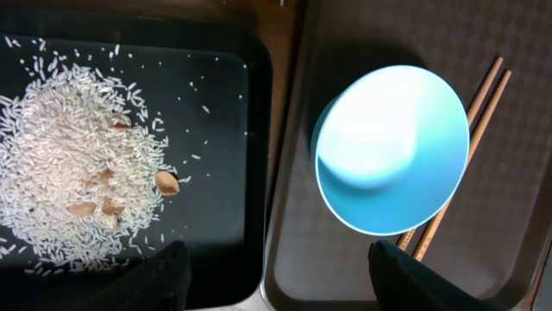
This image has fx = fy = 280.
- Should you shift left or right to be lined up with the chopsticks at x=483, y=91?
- That's right.
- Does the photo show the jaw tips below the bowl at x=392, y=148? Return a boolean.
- True.
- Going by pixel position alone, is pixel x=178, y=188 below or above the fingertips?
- In the camera image, pixel x=178, y=188 is above the fingertips.
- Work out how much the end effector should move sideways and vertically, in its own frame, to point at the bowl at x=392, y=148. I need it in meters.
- Move the gripper 0.099 m right and 0.028 m down.
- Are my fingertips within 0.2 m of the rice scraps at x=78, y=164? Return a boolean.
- true
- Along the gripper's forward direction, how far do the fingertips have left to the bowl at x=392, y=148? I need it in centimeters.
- Roughly 14.9 cm.
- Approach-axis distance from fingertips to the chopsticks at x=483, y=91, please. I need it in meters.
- It's 0.182 m.
